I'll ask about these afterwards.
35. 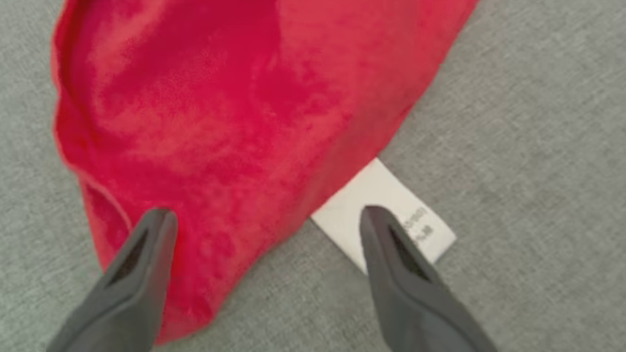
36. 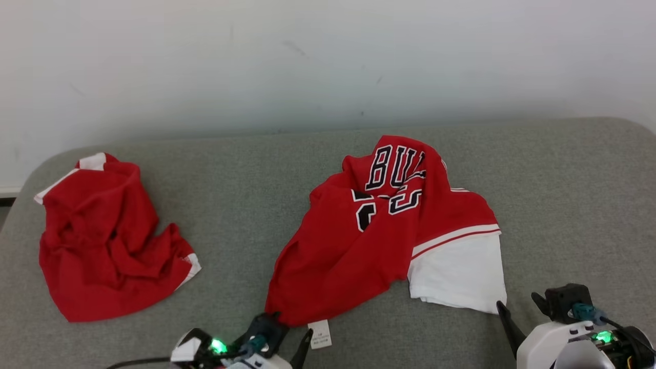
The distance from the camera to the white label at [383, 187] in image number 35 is 0.131 metres.
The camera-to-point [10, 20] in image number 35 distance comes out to 0.164 metres.
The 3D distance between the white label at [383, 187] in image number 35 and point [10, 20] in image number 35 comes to 0.153 metres.
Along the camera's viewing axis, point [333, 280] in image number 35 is 0.121 metres out.
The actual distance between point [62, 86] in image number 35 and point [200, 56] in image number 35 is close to 0.040 metres.
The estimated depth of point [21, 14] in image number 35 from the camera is 0.165 metres.
